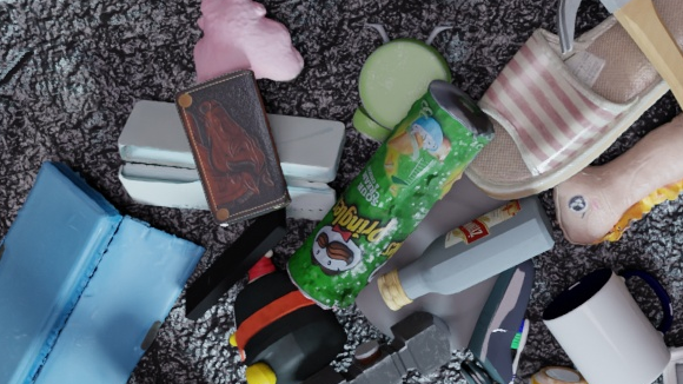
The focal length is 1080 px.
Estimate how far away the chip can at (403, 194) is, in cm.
94.5
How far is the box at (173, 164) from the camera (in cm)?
99.4
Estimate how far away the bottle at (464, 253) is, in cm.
97.0
